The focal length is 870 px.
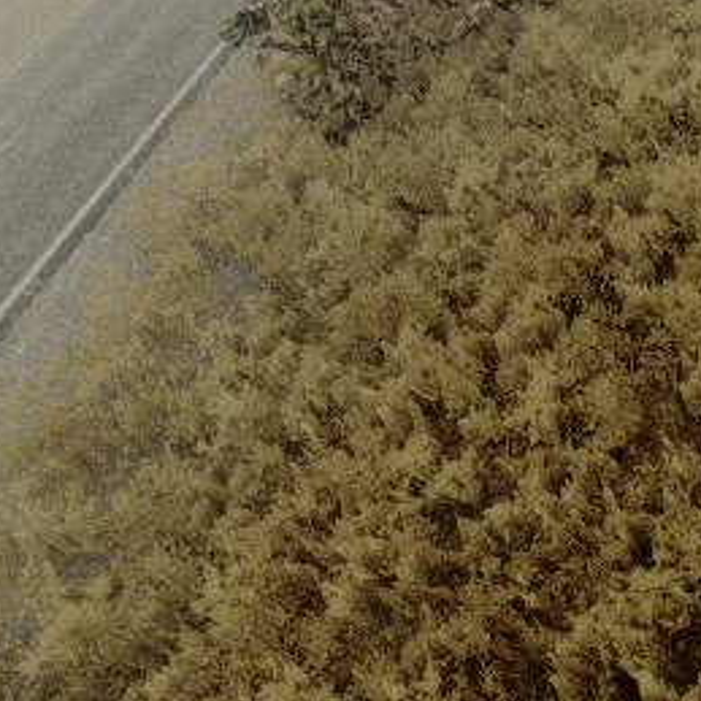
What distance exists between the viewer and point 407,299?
6.92 meters

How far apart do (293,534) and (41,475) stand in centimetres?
289

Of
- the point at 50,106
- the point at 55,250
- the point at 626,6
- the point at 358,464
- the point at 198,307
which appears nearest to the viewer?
the point at 358,464

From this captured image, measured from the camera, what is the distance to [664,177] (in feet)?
19.1

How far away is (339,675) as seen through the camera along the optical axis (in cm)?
577

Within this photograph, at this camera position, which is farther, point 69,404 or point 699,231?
point 69,404

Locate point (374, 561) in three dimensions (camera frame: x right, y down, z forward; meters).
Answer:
(0.21, 1.26, 5.91)

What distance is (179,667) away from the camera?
6277 millimetres

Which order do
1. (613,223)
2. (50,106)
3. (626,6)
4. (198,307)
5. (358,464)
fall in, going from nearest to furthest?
(358,464), (613,223), (626,6), (198,307), (50,106)

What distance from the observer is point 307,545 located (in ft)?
19.6

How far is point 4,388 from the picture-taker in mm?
10079

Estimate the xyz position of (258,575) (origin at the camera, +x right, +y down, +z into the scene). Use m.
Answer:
(-0.52, 1.39, 6.35)

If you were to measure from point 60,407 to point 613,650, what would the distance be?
5932mm

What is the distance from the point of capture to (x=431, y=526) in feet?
19.1

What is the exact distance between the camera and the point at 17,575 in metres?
7.88

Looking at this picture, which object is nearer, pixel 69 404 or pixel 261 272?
pixel 261 272

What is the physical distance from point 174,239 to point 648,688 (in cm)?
665

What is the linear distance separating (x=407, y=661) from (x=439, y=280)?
9.58ft

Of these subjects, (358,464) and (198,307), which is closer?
(358,464)

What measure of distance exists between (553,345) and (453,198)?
6.53 ft

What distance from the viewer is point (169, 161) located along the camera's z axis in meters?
11.7

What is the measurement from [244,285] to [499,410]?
3.55m

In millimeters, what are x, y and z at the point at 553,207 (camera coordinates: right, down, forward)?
(1691, -1186, 7033)
